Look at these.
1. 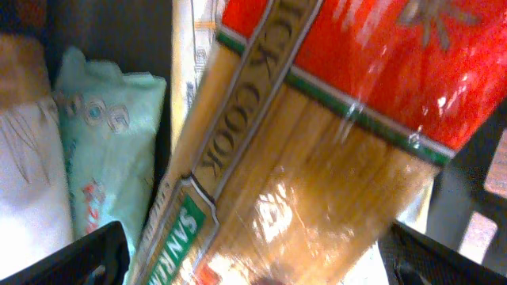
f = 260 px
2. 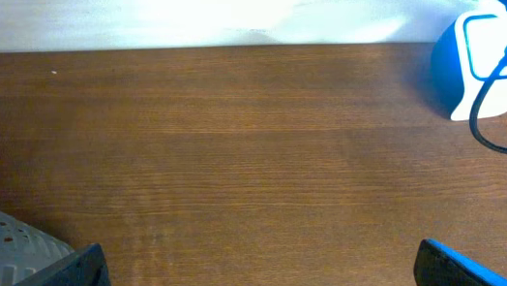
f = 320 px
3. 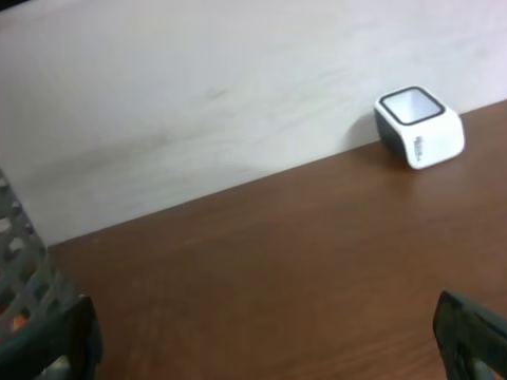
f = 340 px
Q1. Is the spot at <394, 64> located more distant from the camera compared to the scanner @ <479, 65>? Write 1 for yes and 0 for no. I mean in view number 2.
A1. 1

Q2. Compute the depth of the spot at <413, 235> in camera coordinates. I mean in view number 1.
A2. From the lens, the spot at <413, 235> is about 7.6 cm away.

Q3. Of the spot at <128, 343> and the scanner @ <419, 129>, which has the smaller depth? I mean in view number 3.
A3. Depth-wise, of the spot at <128, 343> and the scanner @ <419, 129>, the nearer is the spot at <128, 343>.

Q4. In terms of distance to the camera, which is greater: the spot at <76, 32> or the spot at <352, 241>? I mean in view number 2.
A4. Comparing how far the spot at <76, 32> and the spot at <352, 241> are from the camera, the farther is the spot at <76, 32>.

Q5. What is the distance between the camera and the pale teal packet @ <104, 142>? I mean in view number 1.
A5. The depth at the pale teal packet @ <104, 142> is 13.6 cm.

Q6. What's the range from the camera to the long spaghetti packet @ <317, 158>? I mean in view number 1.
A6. The distance from the camera to the long spaghetti packet @ <317, 158> is 7.1 cm.

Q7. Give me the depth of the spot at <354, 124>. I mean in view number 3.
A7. From the lens, the spot at <354, 124> is about 61.4 cm away.

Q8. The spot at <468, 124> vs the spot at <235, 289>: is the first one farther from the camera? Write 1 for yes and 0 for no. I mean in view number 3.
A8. 1

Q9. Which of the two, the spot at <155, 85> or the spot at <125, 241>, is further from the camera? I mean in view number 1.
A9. Between the spot at <155, 85> and the spot at <125, 241>, the more distant from the lens is the spot at <155, 85>.

